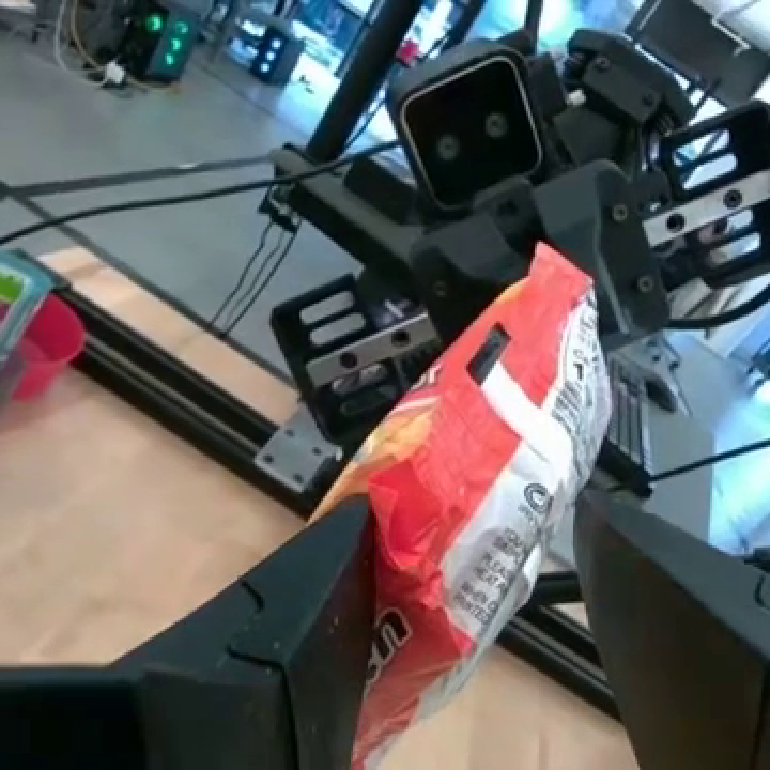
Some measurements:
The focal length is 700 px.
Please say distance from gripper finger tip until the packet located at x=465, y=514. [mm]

I estimate 3 millimetres.

